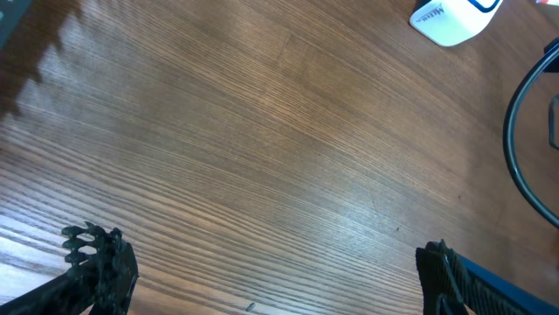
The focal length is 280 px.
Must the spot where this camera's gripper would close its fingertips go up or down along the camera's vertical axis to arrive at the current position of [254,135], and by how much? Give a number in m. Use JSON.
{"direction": "up", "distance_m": 0.061}

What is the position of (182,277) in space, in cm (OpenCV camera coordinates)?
(-11.1, 13.7, 32.3)

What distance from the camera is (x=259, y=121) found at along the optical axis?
0.34 meters

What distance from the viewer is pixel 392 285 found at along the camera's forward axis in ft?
1.40

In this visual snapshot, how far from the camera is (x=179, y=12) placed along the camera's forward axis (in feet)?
1.00

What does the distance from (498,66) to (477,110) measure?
8.9 centimetres

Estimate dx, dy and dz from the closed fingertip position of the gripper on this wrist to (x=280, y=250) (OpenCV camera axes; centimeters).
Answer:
(0.2, 8.4, 26.6)

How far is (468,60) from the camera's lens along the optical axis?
1.485 ft

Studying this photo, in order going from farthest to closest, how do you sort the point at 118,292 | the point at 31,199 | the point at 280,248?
the point at 280,248 > the point at 31,199 > the point at 118,292

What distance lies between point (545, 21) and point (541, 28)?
0.01 meters

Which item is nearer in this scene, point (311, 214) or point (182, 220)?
point (182, 220)

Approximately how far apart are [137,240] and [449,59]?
501 mm

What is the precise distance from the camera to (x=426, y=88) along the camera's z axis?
426 millimetres

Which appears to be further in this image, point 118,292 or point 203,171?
point 203,171

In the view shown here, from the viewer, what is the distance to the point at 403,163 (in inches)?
16.47

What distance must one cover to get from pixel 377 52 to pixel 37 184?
426 millimetres

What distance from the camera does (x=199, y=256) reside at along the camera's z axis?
32.8cm

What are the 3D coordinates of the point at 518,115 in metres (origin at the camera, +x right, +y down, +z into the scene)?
(0.426, -0.077, 0.501)

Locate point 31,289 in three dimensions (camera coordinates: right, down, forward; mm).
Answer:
(-244, 128, 276)

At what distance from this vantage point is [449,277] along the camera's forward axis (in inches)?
3.11

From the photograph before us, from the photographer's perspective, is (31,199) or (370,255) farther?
(370,255)

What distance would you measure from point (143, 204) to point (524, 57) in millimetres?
653

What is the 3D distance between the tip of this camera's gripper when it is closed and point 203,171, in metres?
0.24

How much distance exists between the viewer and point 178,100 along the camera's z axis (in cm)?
30.9

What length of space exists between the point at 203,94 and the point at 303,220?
19.9cm

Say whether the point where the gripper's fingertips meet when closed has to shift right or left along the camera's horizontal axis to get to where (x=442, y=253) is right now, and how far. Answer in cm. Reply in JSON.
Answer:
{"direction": "right", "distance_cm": 4.9}

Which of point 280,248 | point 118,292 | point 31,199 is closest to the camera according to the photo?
point 118,292
